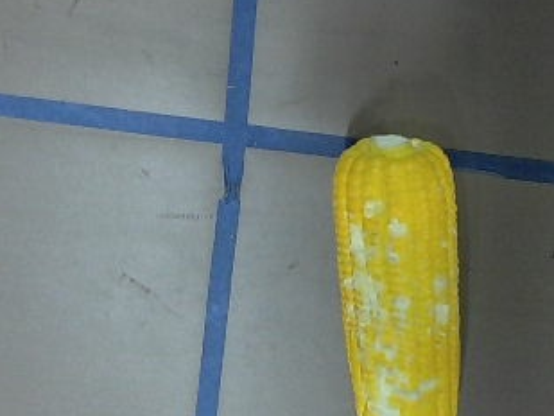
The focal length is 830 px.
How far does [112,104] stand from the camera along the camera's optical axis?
357mm

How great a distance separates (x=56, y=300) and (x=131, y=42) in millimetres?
123

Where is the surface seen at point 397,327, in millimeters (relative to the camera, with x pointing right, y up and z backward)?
(48, -47, -330)

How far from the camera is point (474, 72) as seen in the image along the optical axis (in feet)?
1.134

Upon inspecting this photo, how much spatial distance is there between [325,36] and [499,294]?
0.461 ft

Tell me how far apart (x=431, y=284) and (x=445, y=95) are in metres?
0.082

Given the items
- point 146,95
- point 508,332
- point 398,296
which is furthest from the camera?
point 508,332

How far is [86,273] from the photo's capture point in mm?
379

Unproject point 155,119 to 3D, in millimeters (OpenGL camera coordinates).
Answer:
(-52, 38, -358)

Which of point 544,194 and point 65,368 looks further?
point 65,368

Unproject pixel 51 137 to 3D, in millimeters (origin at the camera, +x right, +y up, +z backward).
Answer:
(-97, 31, -362)

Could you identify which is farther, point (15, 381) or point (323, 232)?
point (15, 381)

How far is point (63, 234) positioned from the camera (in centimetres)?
37.4

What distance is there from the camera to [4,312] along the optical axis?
15.21 inches

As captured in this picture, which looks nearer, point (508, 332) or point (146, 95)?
point (146, 95)

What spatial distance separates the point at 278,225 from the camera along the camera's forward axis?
1.212 ft

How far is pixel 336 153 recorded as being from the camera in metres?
0.359

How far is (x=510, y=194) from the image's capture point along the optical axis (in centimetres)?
36.0

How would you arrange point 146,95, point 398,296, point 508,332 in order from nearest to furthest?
point 398,296 < point 146,95 < point 508,332

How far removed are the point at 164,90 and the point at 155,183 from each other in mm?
41

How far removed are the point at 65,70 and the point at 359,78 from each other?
12.4cm

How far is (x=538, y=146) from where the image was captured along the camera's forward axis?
353mm

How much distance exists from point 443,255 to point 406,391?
2.32 inches
